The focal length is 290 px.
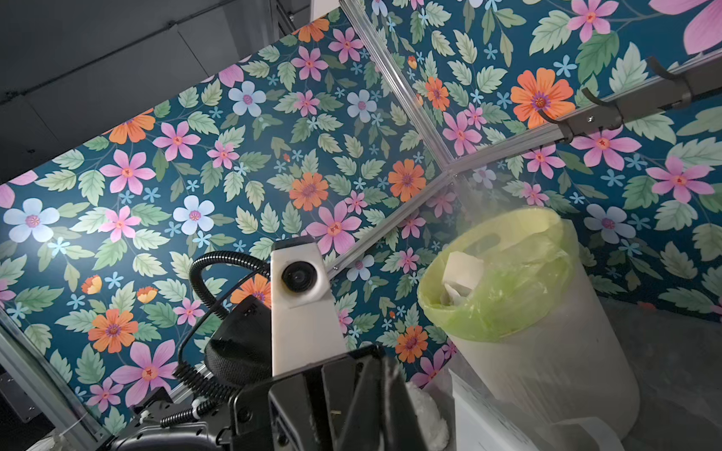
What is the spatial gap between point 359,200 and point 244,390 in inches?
25.56

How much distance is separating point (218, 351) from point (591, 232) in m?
0.697

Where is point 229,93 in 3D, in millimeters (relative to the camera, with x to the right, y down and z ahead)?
(-333, -317, 726)

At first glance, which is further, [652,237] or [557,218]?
[652,237]

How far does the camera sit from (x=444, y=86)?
2.214 ft

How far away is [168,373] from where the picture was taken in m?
0.684

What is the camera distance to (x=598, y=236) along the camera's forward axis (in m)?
0.572

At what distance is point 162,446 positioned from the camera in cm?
31.6

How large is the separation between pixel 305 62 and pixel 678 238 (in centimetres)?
87.1

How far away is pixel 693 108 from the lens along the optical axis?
33.7 cm

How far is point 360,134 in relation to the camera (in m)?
0.805

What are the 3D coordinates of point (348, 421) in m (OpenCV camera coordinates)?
(-0.003, 0.045, 0.073)

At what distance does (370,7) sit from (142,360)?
96.2 cm

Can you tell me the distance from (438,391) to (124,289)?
0.775 meters

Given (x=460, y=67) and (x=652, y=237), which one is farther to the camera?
(x=460, y=67)

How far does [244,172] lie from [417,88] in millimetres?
510

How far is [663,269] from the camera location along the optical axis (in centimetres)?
49.5

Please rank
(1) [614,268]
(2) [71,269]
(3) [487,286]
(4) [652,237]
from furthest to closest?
(2) [71,269] → (1) [614,268] → (4) [652,237] → (3) [487,286]

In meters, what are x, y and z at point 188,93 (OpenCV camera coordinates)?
(-0.421, -0.305, 0.705)

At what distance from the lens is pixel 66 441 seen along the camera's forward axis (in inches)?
23.90

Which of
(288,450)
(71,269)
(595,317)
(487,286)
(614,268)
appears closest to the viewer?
(288,450)

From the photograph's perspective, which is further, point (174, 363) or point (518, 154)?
point (174, 363)

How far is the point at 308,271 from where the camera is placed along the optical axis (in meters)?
0.187
